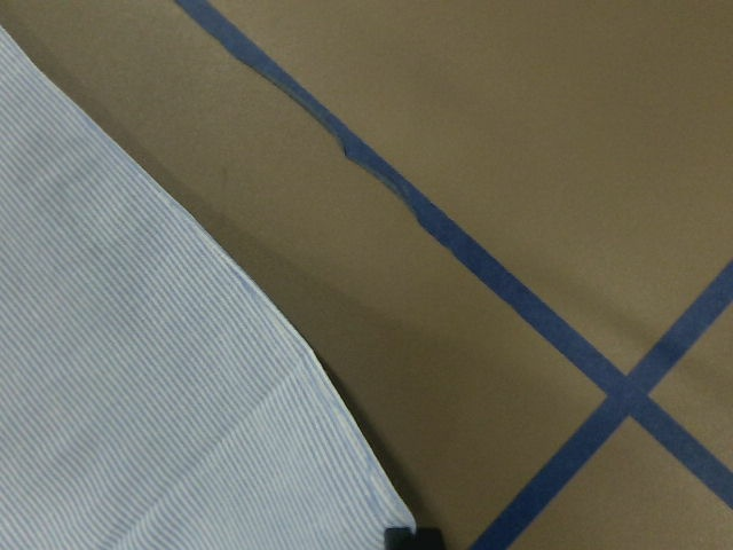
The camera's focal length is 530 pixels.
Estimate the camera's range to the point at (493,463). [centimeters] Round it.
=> 20
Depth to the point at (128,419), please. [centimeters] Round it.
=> 20
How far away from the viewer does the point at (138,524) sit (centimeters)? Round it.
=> 19
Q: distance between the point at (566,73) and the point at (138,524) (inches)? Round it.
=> 9
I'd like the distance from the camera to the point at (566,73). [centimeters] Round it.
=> 21
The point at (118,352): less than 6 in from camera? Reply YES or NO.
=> NO
